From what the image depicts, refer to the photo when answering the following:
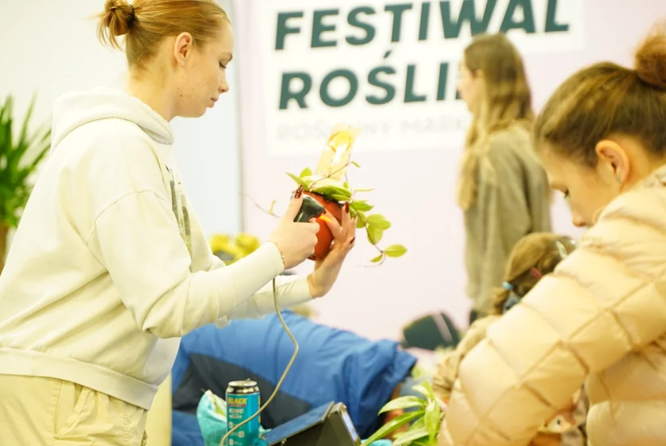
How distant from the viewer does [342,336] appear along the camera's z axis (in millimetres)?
3314

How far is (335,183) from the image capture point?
5.90 ft

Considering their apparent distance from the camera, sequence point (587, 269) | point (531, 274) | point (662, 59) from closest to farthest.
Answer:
point (587, 269)
point (662, 59)
point (531, 274)

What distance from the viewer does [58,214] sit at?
150 cm

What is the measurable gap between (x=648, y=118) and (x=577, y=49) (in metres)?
3.09

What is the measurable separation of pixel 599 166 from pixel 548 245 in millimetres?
1906

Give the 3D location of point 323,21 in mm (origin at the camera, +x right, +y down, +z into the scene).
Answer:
(-50, -1004, 4321)

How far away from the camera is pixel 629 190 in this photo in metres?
1.24

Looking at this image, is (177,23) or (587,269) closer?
(587,269)

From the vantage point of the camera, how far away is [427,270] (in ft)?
13.9

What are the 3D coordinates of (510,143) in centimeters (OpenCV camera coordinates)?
(75, -34, 364)

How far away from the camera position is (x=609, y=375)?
1171 millimetres

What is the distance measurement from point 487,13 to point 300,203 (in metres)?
2.81

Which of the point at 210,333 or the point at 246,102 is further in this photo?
the point at 246,102

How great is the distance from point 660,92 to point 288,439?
1.04m

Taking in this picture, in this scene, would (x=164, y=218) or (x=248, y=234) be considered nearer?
(x=164, y=218)

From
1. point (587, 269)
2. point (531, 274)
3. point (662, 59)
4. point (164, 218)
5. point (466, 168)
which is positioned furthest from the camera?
point (466, 168)

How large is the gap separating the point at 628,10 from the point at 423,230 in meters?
1.43

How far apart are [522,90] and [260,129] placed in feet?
4.37

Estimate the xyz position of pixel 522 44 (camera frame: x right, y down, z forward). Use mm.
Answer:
(914, -857, 4176)

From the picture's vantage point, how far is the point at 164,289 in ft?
4.68

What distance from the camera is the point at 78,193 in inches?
58.6

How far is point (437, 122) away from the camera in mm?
4263
